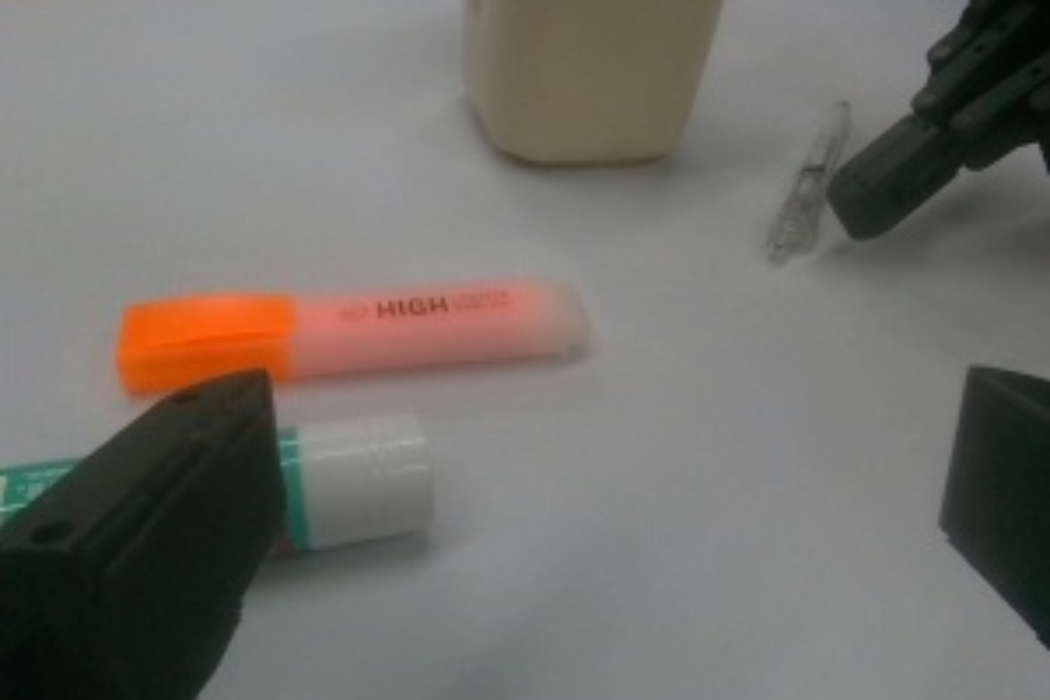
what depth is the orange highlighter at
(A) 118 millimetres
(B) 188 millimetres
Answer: (B)
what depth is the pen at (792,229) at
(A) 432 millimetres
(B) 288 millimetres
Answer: (B)
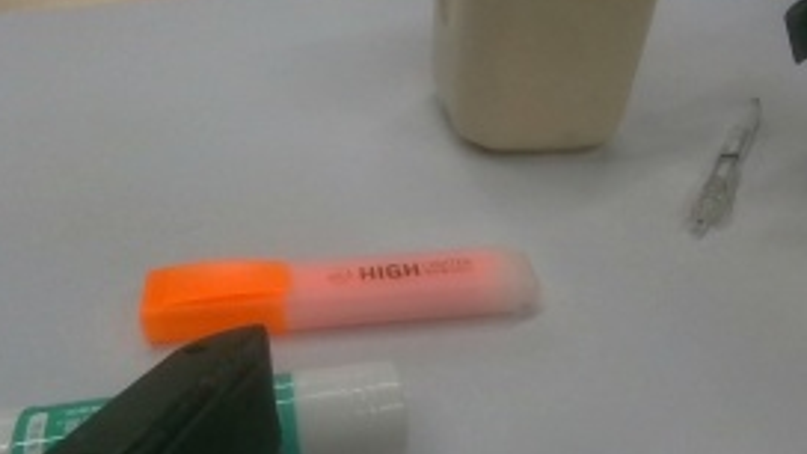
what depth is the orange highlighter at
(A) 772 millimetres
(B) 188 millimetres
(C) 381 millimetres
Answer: (B)
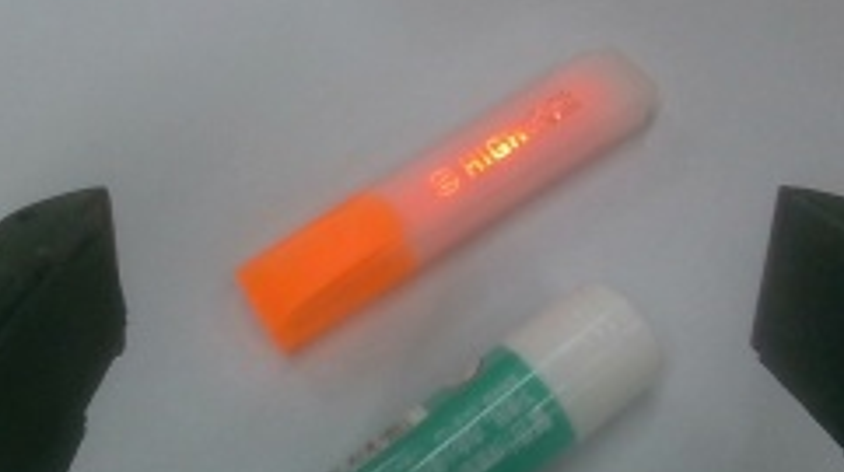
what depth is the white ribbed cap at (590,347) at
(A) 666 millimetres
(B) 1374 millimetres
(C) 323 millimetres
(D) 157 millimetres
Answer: (D)
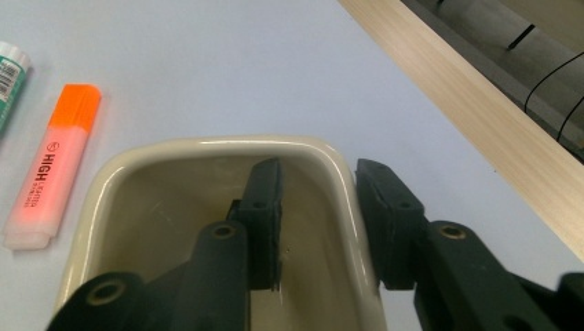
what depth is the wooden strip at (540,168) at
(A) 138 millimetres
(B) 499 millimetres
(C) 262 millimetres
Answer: (C)
